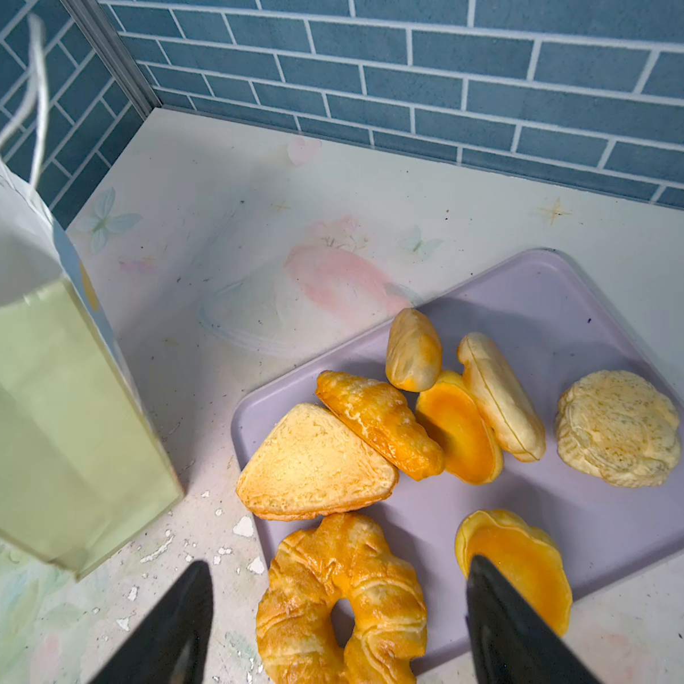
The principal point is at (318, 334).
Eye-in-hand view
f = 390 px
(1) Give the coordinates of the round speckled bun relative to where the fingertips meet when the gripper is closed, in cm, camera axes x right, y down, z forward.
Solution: (21.6, -0.6, 19.7)
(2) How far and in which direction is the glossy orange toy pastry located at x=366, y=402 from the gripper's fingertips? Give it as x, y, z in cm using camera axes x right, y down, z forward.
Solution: (3.0, -1.5, 22.7)
